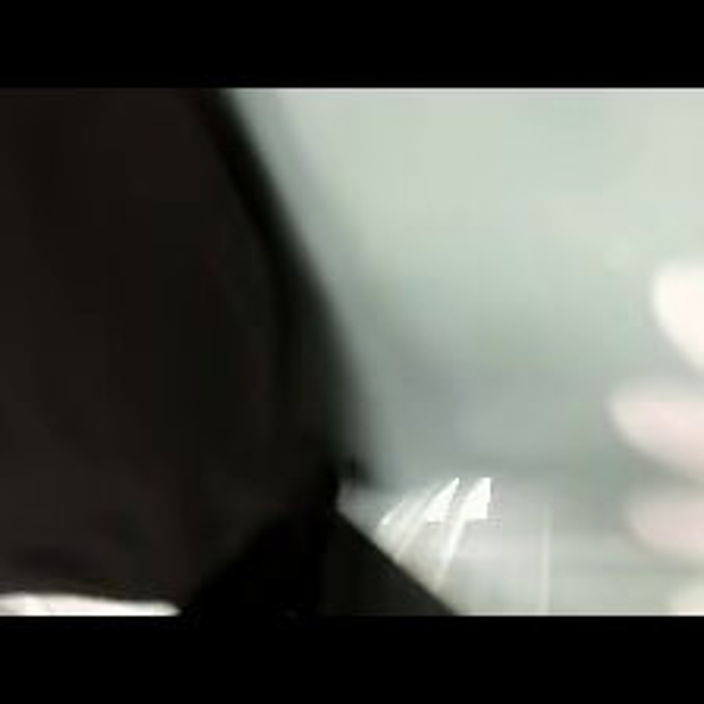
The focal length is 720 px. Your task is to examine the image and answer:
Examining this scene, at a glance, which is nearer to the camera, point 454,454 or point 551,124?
point 551,124

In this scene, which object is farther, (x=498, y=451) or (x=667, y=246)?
(x=498, y=451)

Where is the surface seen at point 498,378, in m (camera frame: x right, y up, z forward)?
(0.040, 0.003, 0.151)

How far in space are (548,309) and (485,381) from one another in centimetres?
2.4

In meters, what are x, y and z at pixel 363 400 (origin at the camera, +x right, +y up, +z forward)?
(0.014, -0.002, 0.177)

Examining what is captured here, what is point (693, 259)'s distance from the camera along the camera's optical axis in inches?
4.60

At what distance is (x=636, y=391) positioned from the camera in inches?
5.35

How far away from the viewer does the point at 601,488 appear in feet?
0.50

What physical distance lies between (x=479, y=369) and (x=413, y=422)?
26mm

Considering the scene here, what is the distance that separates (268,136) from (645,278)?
7.7 cm

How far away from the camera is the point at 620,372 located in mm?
135

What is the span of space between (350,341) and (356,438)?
3.0cm

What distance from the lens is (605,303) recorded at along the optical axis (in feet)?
0.42

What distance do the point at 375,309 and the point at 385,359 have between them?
0.01 metres

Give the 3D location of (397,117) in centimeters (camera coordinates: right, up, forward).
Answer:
(1.7, 4.9, 13.0)

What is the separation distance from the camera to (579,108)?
0.11 meters

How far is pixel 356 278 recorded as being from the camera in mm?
155

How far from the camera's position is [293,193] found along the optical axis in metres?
0.15

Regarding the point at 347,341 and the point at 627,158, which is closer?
the point at 627,158

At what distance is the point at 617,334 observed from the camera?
0.13 meters

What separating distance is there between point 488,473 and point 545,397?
0.03 metres
